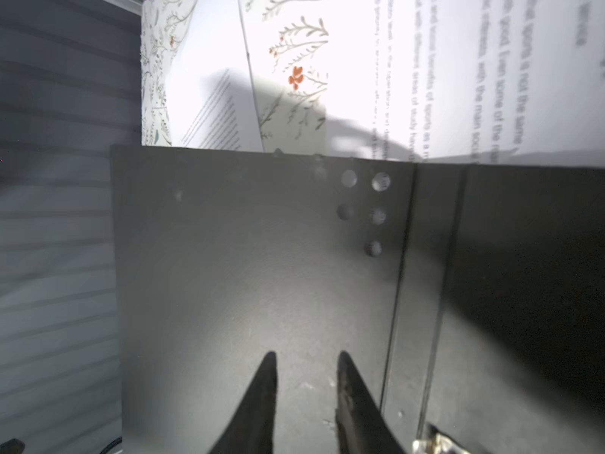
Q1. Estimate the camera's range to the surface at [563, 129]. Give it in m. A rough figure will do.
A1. 0.08

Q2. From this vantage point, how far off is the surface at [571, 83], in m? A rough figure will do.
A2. 0.07

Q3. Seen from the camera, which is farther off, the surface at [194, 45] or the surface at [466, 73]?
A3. surface at [194, 45]

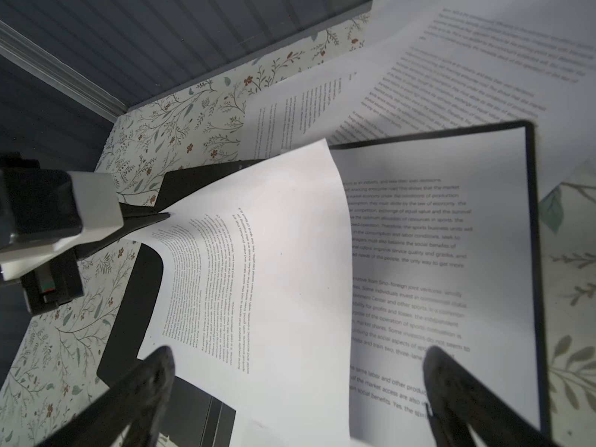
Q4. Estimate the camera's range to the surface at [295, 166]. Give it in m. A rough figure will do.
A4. 0.21

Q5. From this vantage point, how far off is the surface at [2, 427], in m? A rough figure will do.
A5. 0.48

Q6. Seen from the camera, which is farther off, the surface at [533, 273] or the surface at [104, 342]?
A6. surface at [104, 342]

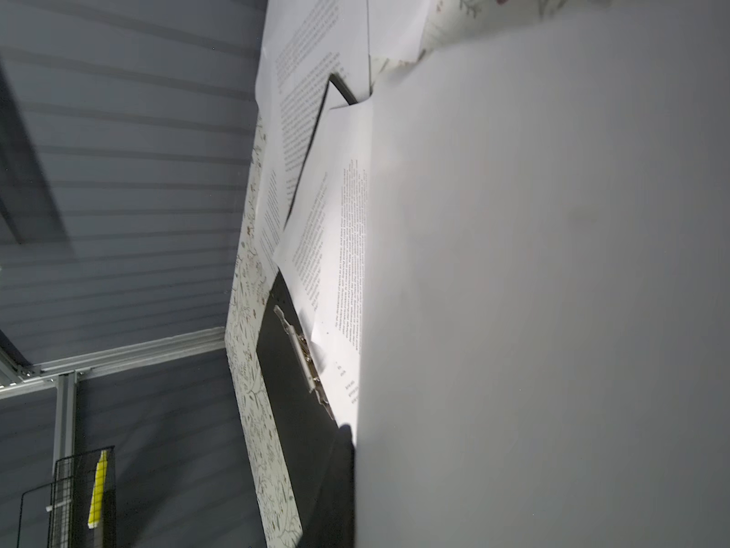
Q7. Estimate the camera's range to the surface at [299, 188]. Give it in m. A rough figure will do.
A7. 0.32

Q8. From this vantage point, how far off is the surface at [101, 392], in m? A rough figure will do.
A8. 0.78

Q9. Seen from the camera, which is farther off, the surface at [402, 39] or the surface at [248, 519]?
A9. surface at [248, 519]

